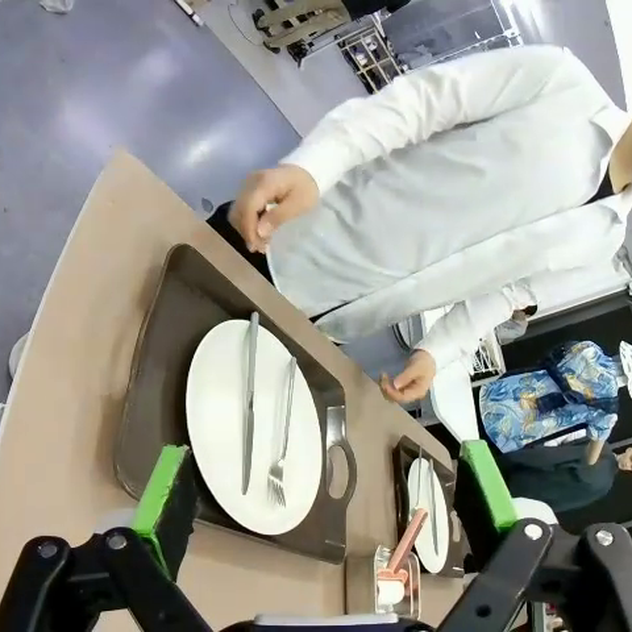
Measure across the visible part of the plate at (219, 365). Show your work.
Real size ~ 25.2 cm
Edge pixels: (232, 320), (274, 533)
Size in pixels = sqrt((274 - 232)**2 + (533 - 320)**2) = 217 px
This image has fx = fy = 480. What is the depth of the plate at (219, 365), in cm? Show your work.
Distance = focal length * real size / size in pixels = 480 * 25.2 / 217 = 55.7 cm
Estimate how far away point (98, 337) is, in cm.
40.4
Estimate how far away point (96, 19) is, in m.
1.635
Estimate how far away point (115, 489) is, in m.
0.368
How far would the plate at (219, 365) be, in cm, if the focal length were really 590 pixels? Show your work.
Distance = focal length * real size / size in pixels = 590 * 25.2 / 217 = 68.5 cm
